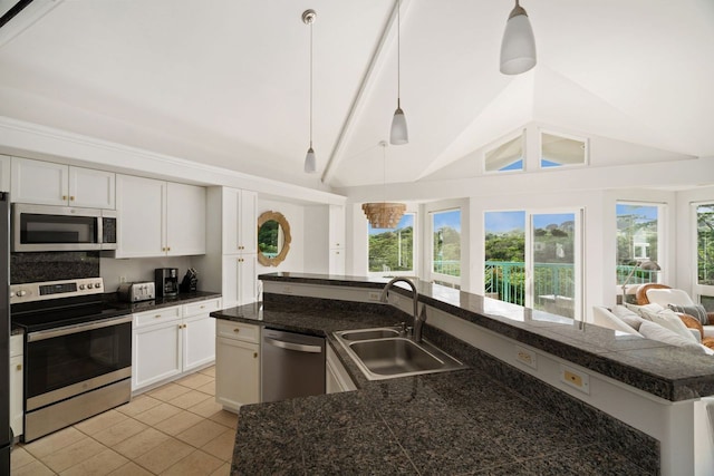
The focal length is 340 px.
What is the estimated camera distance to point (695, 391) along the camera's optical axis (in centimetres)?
79

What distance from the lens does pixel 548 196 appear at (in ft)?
16.5

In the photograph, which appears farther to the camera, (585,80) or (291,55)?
(585,80)

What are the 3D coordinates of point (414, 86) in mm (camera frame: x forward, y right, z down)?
(3686, 619, -1634)

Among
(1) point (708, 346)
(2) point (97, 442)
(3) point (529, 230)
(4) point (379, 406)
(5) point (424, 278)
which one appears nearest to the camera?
(4) point (379, 406)

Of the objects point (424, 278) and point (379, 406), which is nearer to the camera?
point (379, 406)

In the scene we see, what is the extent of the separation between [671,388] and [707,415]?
2.36ft

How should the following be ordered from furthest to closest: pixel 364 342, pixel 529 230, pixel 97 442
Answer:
1. pixel 529 230
2. pixel 97 442
3. pixel 364 342

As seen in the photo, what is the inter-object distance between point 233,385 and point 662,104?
15.9ft

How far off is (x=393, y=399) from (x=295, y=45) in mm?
2749

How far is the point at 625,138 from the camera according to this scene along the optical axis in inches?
175

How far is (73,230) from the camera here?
9.37 ft

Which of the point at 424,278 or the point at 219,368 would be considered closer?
the point at 219,368

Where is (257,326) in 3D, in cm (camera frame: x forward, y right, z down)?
(252, -74, 65)

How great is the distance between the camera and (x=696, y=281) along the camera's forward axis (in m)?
5.07

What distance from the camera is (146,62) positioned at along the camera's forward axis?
2.56m

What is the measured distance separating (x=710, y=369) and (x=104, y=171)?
3.92 meters

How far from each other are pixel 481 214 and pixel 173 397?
15.2 feet

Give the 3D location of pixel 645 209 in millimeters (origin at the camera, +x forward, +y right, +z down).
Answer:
(5234, 4410, -444)

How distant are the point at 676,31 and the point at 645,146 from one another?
2.30m

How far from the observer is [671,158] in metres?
4.34

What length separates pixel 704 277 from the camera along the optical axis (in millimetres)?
5008

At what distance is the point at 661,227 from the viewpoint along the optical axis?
5277mm
